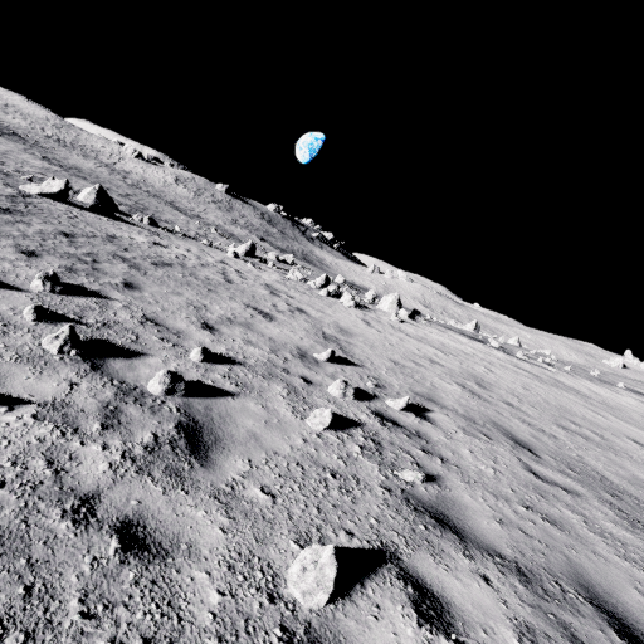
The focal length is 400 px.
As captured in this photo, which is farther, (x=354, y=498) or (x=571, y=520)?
(x=571, y=520)

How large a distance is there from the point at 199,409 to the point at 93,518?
184cm

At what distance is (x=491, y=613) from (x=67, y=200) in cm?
2520

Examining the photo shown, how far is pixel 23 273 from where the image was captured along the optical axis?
693 cm

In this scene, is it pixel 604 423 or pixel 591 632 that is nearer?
pixel 591 632

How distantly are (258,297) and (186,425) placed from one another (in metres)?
8.98

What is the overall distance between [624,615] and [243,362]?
517cm

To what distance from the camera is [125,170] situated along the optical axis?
255 feet

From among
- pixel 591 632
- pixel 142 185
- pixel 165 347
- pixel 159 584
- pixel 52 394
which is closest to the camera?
pixel 159 584

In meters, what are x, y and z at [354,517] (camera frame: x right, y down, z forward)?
(0.28, 1.69, 3.57)

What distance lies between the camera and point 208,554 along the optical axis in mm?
2686

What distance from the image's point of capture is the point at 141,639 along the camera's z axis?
2.07 m

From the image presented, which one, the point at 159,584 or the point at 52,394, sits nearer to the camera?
the point at 159,584

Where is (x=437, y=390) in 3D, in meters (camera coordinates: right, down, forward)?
(2.54, 1.50, 8.82)

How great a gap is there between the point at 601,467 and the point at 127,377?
8362 millimetres

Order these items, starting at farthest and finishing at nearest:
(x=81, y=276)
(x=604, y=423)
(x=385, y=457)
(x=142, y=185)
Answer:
(x=142, y=185) → (x=604, y=423) → (x=81, y=276) → (x=385, y=457)

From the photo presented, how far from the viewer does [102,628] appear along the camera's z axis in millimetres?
2061

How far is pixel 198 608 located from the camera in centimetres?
232

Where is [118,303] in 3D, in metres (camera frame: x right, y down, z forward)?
(-3.53, -0.33, 7.17)

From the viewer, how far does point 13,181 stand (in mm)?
20237

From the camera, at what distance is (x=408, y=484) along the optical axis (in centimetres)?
444

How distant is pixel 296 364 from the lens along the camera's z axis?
7248mm

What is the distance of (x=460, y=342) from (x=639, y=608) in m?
14.6
